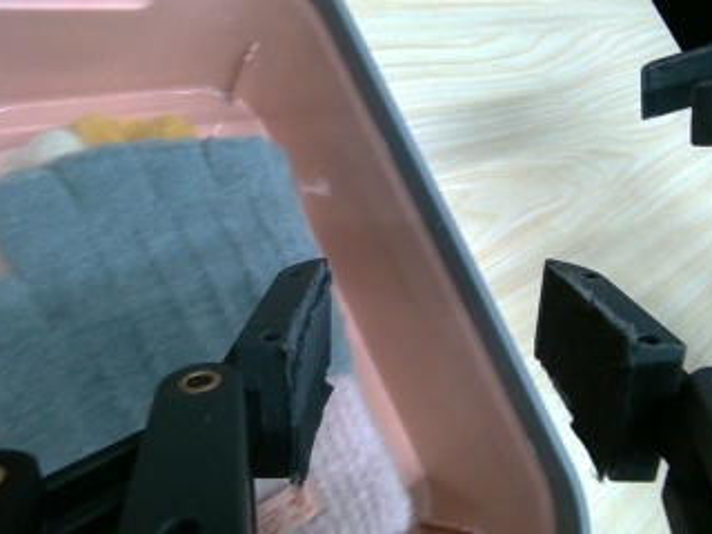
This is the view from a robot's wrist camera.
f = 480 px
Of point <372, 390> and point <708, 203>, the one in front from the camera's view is point <372, 390>.
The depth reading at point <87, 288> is 143 mm.
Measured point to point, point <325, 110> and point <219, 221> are 78 mm apart.
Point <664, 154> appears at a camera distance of 437 mm.
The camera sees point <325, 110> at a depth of 213 mm.
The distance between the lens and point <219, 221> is 167 mm.
